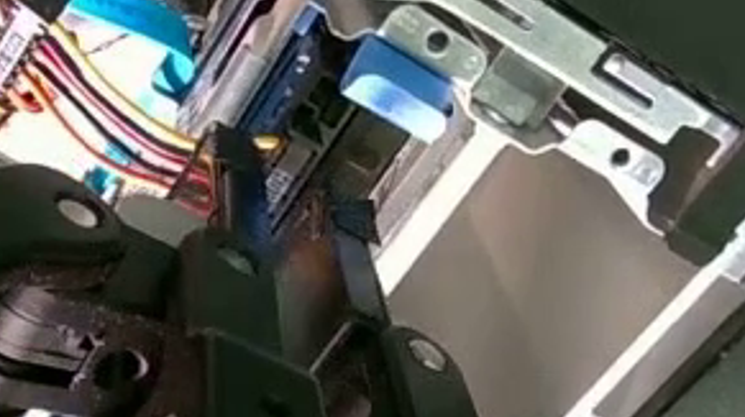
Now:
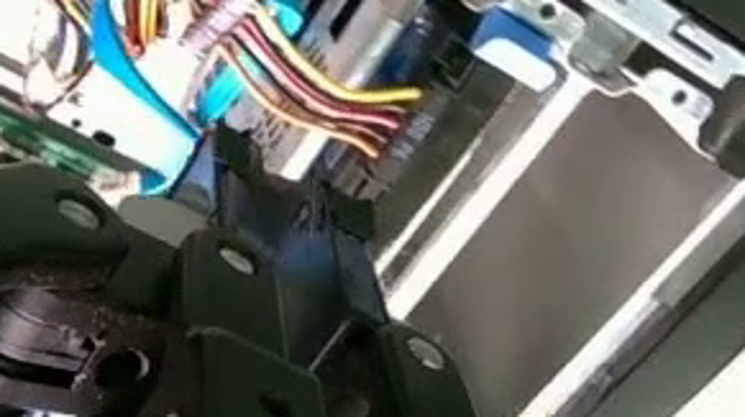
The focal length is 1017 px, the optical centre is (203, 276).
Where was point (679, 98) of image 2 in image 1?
[620, 158]
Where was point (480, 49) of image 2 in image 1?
[350, 89]
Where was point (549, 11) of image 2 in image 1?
[439, 41]
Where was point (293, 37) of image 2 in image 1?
[186, 84]
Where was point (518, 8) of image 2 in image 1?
[397, 36]
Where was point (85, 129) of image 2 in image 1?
hidden
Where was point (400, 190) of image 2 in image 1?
hidden
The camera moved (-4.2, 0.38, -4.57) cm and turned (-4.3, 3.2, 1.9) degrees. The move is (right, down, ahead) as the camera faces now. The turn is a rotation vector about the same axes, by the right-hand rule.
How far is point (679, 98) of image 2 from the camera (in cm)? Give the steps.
Match in image 1: (620, 158)
Lens distortion: small
Without the rotation = (620, 158) rotated by (4.3, -3.2, -1.9) degrees = (554, 70)
Parallax in x = 554 - 679 = -125 px
Pixels from centre = 554 - 203 = 351 px
Depth = (focal length × move right - pixels from centre × move ahead) / parallax = (1017 × (-4.2) - 351 × (-4.57)) / (-125) = (-4271.4 - (-1604.07)) / (-125) = -2667.33 / (-125) = 21.3 cm
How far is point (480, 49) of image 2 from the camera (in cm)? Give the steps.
Match in image 1: (350, 89)
Lens distortion: small
Without the rotation = (350, 89) rotated by (4.3, -3.2, -1.9) degrees = (287, 6)
Parallax in x = 287 - 480 = -193 px
Pixels from centre = 287 - 203 = 84 px
Depth = (focal length × move right - pixels from centre × move ahead) / parallax = (1017 × (-4.2) - 84 × (-4.57)) / (-193) = (-4271.4 - (-383.88)) / (-193) = -3887.52 / (-193) = 20.1 cm
